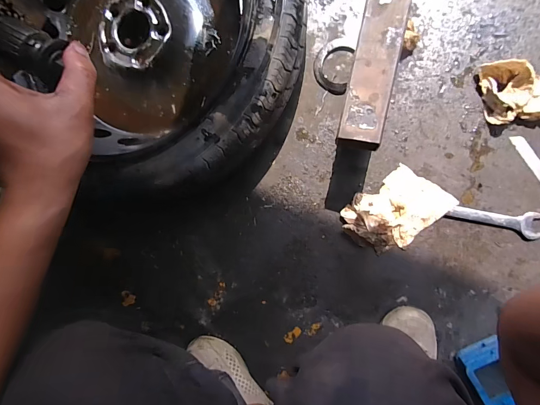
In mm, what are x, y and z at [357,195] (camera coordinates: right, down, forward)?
(156, -12, 557)

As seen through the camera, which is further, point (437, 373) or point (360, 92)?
point (360, 92)

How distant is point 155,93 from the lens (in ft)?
2.09

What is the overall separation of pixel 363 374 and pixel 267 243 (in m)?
0.43

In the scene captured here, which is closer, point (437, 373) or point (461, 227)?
point (437, 373)

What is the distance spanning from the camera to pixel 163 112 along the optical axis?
2.128 ft

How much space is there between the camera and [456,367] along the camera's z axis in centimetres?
54.9

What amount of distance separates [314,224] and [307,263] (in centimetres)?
7.5

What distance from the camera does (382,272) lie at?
57.3cm

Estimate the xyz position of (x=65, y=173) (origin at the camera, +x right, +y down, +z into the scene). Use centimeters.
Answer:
(-16.0, -2.3, 25.6)

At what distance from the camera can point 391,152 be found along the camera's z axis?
1.837 feet

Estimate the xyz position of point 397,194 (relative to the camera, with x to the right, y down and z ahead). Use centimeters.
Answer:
(22.2, -1.5, 54.8)

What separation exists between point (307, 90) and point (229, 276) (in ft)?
1.26

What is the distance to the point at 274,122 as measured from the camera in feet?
1.84

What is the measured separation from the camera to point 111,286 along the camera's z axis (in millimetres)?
683

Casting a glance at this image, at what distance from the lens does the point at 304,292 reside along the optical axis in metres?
0.61

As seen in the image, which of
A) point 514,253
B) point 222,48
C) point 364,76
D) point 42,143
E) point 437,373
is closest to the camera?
point 437,373

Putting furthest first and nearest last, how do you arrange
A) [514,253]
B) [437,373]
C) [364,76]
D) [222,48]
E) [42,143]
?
[222,48]
[514,253]
[364,76]
[42,143]
[437,373]

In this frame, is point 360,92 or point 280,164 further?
point 280,164

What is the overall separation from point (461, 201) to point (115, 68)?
2.269 feet

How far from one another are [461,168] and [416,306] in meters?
0.26

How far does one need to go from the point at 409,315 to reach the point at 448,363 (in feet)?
0.42

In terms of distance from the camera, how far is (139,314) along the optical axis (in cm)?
68.4
